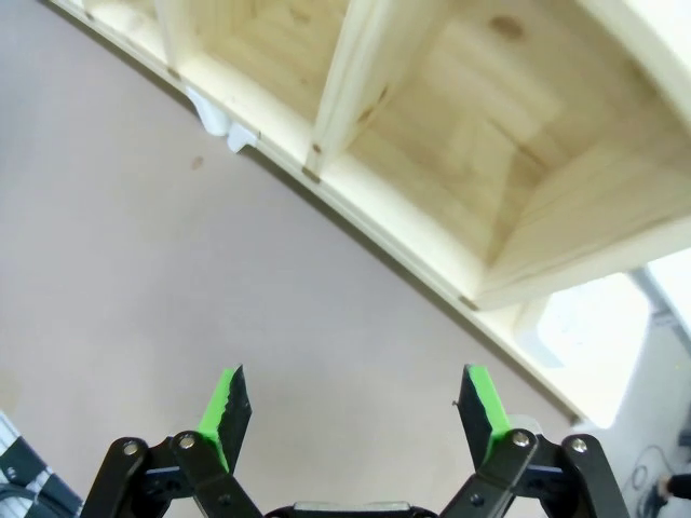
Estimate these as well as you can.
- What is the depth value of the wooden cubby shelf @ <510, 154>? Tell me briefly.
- In camera coordinates, the wooden cubby shelf @ <510, 154> has a depth of 39.4 cm.
